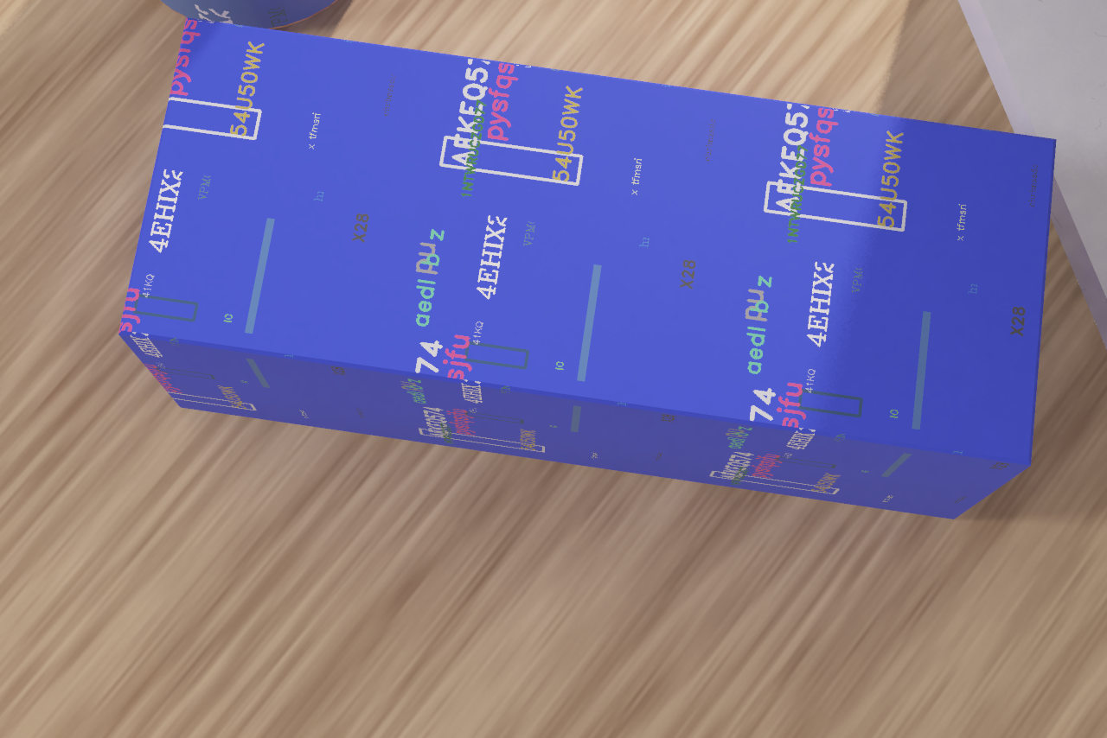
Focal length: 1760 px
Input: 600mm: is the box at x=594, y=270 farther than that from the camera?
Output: No
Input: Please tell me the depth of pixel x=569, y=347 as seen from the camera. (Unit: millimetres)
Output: 386
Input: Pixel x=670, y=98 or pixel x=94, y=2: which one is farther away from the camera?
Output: pixel x=94, y=2
